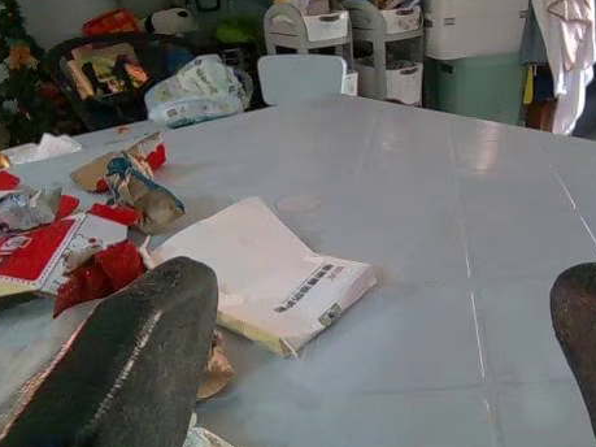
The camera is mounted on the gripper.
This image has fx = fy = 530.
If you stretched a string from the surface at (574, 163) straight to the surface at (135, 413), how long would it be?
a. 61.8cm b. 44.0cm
a.
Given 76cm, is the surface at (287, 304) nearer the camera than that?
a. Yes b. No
a.
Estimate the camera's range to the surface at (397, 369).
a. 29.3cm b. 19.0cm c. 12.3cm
a.
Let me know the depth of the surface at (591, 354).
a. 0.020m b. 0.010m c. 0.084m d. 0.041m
c.
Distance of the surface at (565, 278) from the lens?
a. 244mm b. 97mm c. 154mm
b.
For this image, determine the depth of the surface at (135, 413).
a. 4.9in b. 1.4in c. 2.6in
c.
